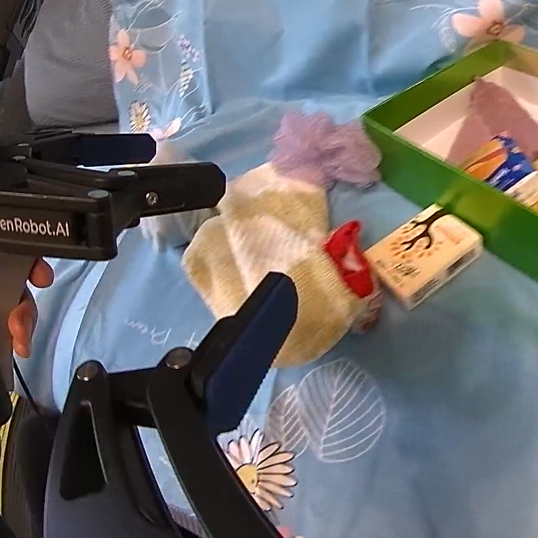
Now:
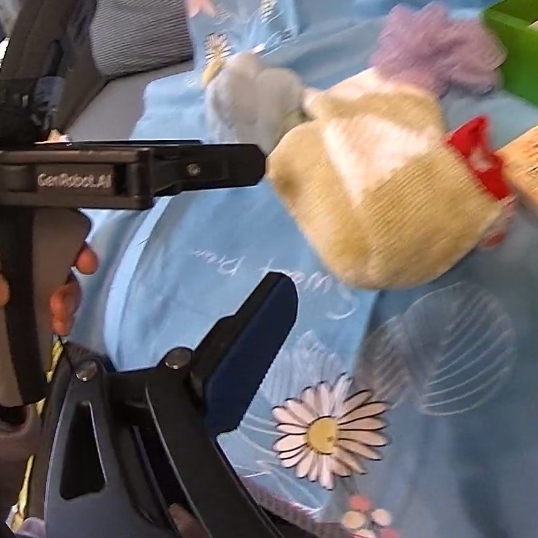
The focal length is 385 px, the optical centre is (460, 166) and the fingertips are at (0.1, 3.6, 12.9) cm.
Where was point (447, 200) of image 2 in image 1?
[322, 299]
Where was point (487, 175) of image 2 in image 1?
[356, 276]
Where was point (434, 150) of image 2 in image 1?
[312, 256]
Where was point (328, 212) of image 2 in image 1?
[233, 305]
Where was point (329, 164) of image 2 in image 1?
[233, 263]
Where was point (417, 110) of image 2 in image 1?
[305, 209]
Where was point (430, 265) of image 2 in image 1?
[313, 349]
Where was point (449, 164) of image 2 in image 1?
[324, 269]
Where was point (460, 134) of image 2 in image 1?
[336, 237]
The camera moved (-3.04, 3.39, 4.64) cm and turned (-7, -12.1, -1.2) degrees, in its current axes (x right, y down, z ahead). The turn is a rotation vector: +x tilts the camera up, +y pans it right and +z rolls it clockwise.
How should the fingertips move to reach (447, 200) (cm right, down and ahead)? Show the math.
Same point in image 1: (322, 299)
Lens distortion: too large to triangulate
Estimated depth: about 17.2 cm
Right of the camera = (x - centre x) * depth / focal length = (447 - 460) * 17.2 / 385 = -0.6 cm
Down from the camera = (y - centre y) * depth / focal length = (200 - 166) * 17.2 / 385 = 1.5 cm
From the fingertips = (right, down, depth) - fingertips = (-0.6, 1.5, 17.2) - (0.1, 3.6, 12.9) = (-0.7, -2.1, 4.3) cm
Between the fingers? no
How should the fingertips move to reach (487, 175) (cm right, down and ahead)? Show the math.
Same point in image 1: (356, 276)
Lens distortion: too large to triangulate
Estimated depth: about 19.7 cm
Right of the camera = (x - centre x) * depth / focal length = (487 - 460) * 19.7 / 385 = 1.4 cm
Down from the camera = (y - centre y) * depth / focal length = (175 - 166) * 19.7 / 385 = 0.5 cm
From the fingertips = (right, down, depth) - fingertips = (1.4, 0.5, 19.7) - (0.1, 3.6, 12.9) = (1.3, -3.1, 6.8) cm
Between the fingers? no
